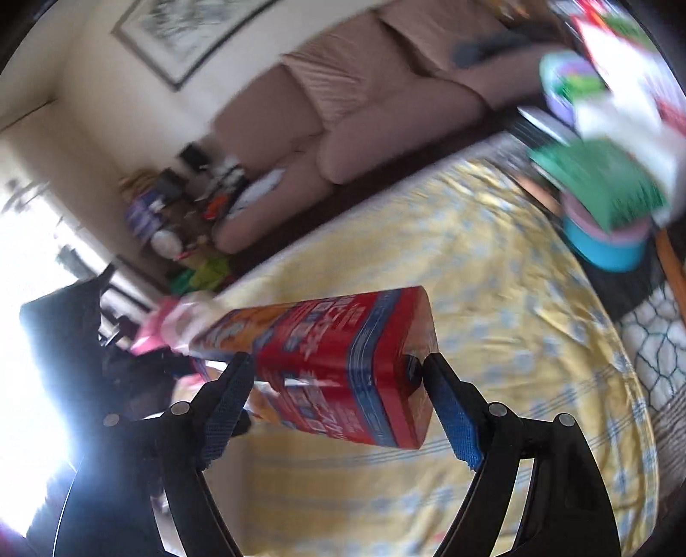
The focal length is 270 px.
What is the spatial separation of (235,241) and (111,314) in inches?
29.65

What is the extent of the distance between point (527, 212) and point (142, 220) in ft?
6.80

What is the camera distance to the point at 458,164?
39.6 cm

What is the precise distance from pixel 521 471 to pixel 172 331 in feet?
1.47

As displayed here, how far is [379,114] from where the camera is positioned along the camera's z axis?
865 mm

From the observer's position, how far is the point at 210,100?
127.2 centimetres

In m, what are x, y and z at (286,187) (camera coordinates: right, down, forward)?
(-0.217, -0.352, 0.966)

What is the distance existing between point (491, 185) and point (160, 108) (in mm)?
2032

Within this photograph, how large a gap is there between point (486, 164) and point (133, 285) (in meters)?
1.96

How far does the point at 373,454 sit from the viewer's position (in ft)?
0.69

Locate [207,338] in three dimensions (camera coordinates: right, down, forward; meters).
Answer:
(-0.100, 0.044, 0.173)

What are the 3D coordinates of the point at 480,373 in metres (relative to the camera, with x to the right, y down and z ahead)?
(0.122, 0.083, 0.201)

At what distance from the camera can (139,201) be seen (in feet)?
4.57

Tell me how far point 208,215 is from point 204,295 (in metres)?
0.99

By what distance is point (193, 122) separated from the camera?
1.36 metres

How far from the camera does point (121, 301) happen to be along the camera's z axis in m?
1.24

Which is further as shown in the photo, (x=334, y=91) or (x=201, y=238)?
(x=201, y=238)

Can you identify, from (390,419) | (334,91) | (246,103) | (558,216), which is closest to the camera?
(390,419)

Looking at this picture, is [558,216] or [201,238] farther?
[201,238]

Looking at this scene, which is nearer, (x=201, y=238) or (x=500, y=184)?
(x=500, y=184)

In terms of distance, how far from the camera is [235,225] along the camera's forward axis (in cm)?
107.8

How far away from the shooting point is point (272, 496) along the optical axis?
0.22 meters

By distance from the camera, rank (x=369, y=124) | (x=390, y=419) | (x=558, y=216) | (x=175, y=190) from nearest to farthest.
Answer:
(x=390, y=419) → (x=558, y=216) → (x=369, y=124) → (x=175, y=190)
